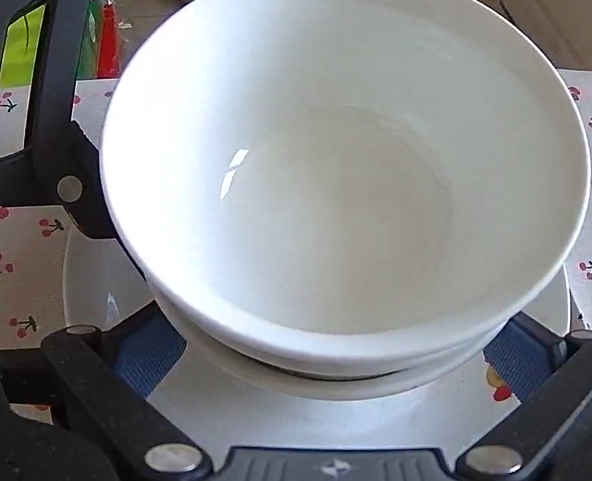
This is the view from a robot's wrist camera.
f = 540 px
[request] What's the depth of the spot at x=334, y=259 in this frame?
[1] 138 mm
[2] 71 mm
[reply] 1
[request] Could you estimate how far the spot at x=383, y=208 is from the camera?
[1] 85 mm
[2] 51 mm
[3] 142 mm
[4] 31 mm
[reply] 3
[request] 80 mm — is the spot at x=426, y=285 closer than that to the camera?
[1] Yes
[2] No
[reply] 2
